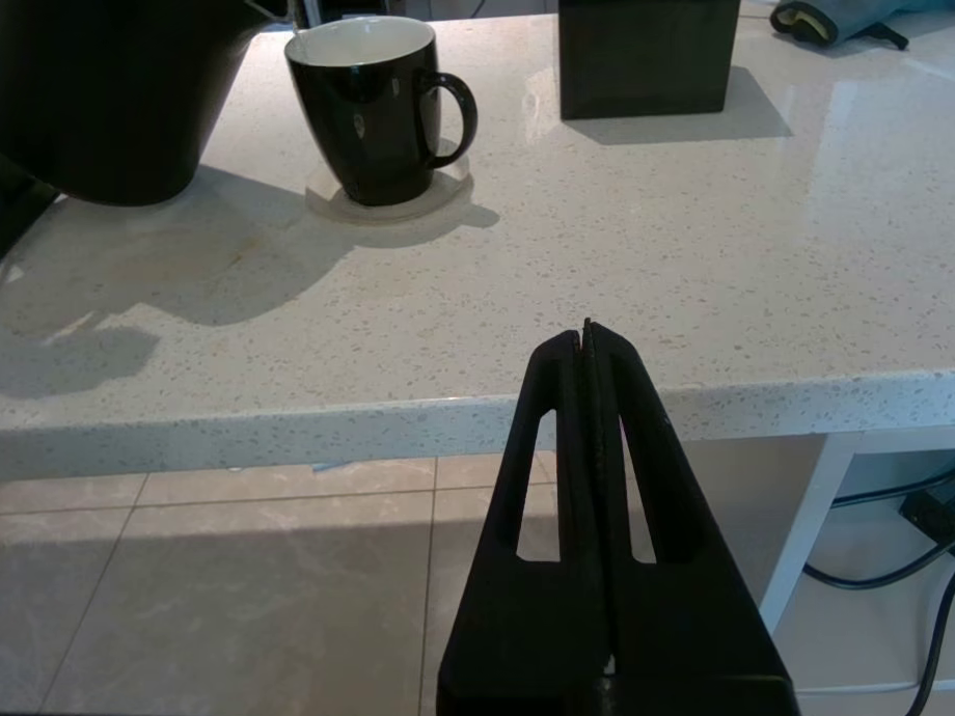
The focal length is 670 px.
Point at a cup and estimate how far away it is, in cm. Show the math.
Position in the image: (376, 114)
Edge pixels: (309, 128), (449, 73)
Span in pixels = √((449 - 309)² + (128 - 73)²) = 150 px
Physical span ≈ 9.0 cm
Depth = focal length × physical span / span in pixels = 670 × 9.0 / 150 = 40.2 cm
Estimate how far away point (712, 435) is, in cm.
32.7
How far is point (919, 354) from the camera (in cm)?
31.7
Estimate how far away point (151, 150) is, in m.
0.413
